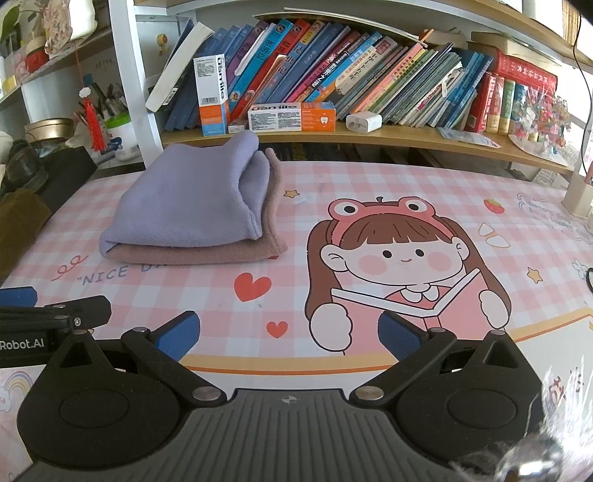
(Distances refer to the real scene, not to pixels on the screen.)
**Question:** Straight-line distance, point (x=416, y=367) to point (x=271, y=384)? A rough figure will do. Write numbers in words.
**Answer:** fourteen centimetres

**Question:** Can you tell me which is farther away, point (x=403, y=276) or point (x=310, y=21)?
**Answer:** point (x=310, y=21)

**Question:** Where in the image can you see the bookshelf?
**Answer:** (x=334, y=135)

